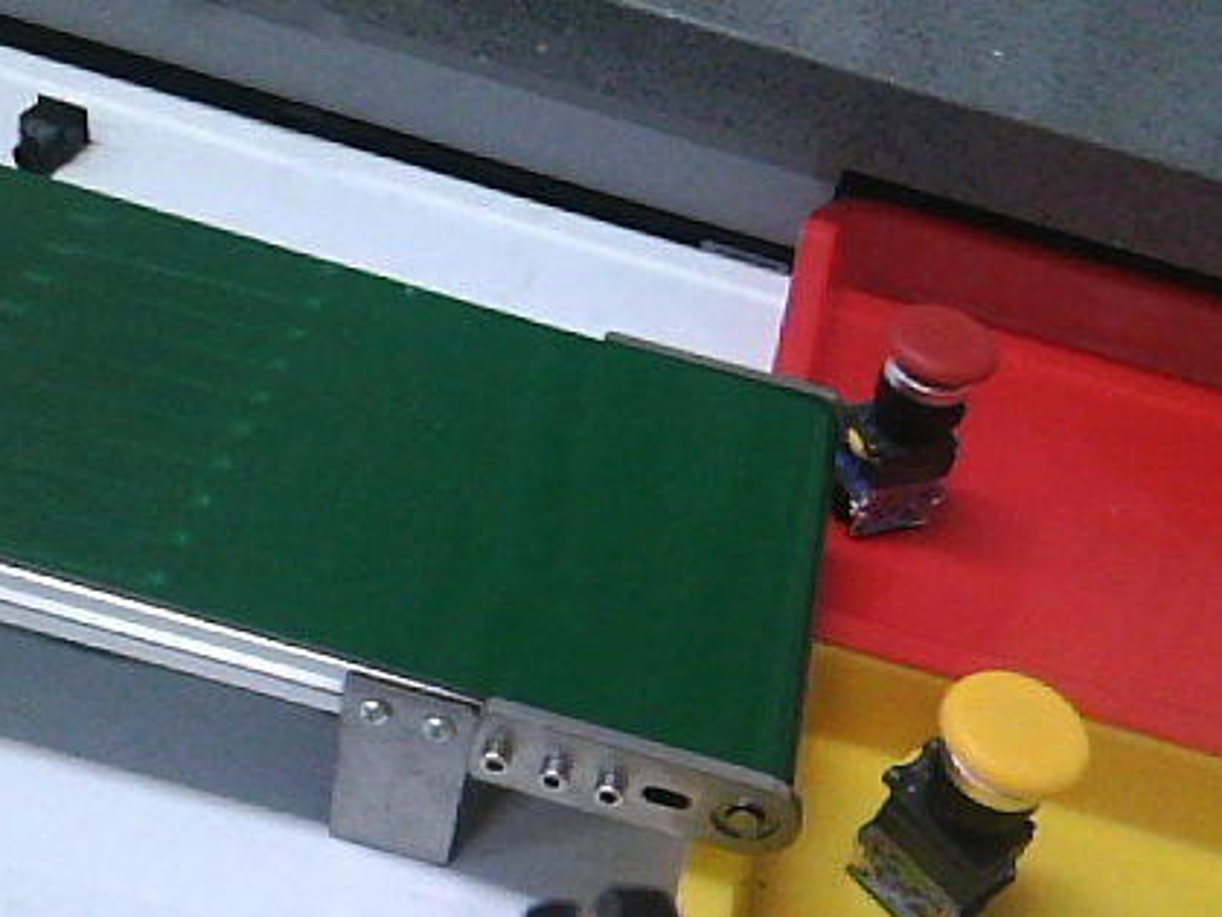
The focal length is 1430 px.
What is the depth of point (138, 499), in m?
0.362
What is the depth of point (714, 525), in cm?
39.6
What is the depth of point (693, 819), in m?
0.350
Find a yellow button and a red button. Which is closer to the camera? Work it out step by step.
Yellow button: at (1016, 737), depth ≈ 35.3 cm
Red button: at (944, 347), depth ≈ 46.1 cm
Depths: 35.3 < 46.1
Closer: yellow button
